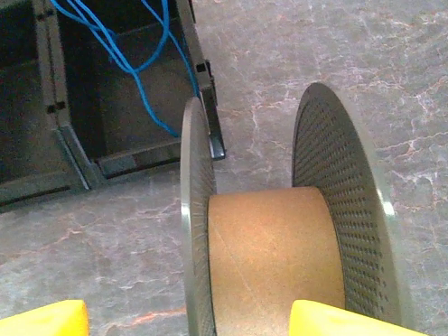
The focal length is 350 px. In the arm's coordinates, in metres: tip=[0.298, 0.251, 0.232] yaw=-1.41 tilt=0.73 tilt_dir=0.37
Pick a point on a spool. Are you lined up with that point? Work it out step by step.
Spool: at (274, 269)
Spot straight below the gripper: (216, 301)
Offset right in the picture: about 0.026 m
Offset up in the picture: about 0.013 m
Picture right, in the arm's axes = (cos(yaw), sin(yaw)) = (cos(-1.41), sin(-1.41)) = (0.160, -0.987)
Picture up, in the arm's axes = (-sin(yaw), cos(yaw)) = (0.987, 0.160)
Move = offset right * picture right + offset up * picture up = 0.026 * (0.160, -0.987) + 0.013 * (0.987, 0.160) = (0.017, -0.024) m
Goal = tip + move = (0.298, 0.251) + (0.017, -0.024) = (0.315, 0.227) m
Length of the move = sqrt(0.017^2 + (-0.024)^2) = 0.029 m
Lined up (within 0.02 m)? 0.029 >= 0.02, so no
